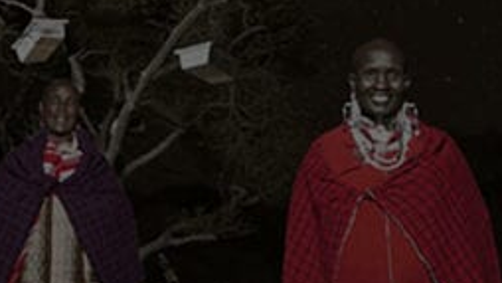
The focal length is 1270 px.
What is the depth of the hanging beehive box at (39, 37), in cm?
773.4
